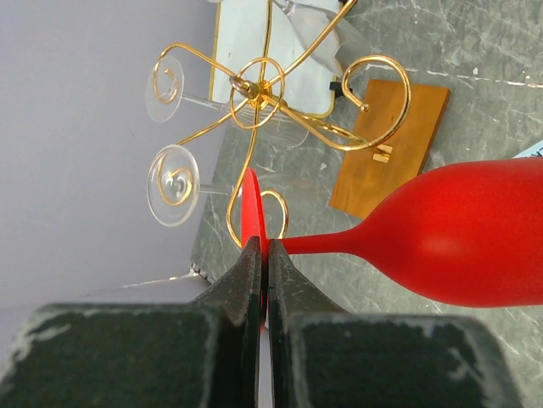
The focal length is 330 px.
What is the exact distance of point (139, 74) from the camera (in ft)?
1.864

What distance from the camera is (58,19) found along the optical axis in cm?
46.1

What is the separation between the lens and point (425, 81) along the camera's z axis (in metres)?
0.483

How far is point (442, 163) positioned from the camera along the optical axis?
0.466 m

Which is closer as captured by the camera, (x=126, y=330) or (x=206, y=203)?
(x=126, y=330)

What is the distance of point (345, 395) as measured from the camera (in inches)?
1.16

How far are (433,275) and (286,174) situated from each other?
49.2 centimetres

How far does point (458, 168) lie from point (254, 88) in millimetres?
156

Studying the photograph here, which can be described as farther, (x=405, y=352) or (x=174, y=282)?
(x=174, y=282)

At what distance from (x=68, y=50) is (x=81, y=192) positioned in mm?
223

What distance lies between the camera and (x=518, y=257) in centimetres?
14.5

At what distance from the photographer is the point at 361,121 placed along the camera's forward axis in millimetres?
525

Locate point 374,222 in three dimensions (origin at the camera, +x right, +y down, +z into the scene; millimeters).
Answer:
(52, 8, 168)

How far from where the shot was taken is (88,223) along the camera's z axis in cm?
59.4

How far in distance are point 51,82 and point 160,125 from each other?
190mm

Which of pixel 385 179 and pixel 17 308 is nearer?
pixel 385 179

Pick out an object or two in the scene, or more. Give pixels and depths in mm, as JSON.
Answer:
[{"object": "bowl", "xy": [462, 238], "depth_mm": 148}]

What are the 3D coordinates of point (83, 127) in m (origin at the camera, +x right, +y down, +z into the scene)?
(-0.303, -0.128, 0.534)
